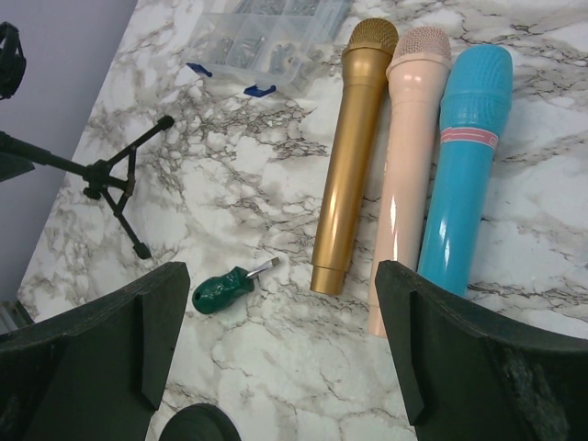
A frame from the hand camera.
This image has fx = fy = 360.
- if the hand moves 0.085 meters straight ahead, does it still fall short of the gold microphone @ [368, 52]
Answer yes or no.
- yes
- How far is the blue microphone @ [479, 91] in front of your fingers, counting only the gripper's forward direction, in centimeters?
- about 13.4 centimeters
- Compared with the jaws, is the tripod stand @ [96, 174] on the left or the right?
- left
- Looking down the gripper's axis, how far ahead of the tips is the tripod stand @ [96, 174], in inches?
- about 10.1 inches
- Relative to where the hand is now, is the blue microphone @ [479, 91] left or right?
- right
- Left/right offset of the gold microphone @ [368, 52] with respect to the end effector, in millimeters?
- right by 67 millimeters
